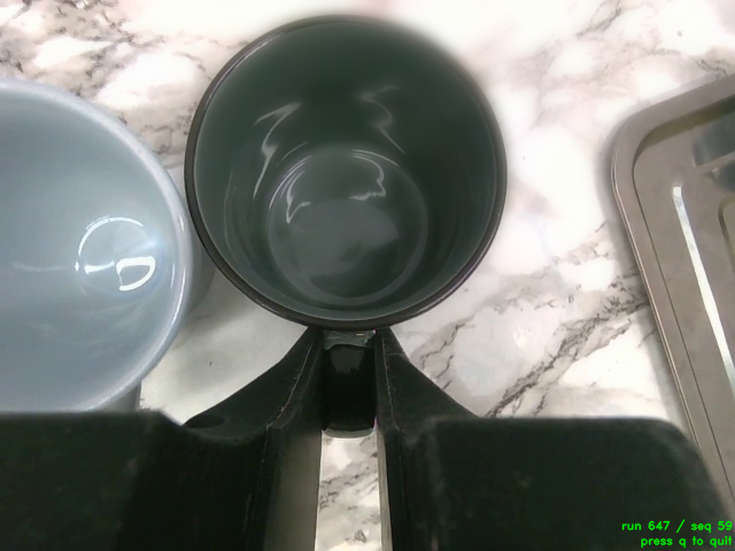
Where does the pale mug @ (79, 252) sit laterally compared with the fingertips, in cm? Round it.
11 to the left
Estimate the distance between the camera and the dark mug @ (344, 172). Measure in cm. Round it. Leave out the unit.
17
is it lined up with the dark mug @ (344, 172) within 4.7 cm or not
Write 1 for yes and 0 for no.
1
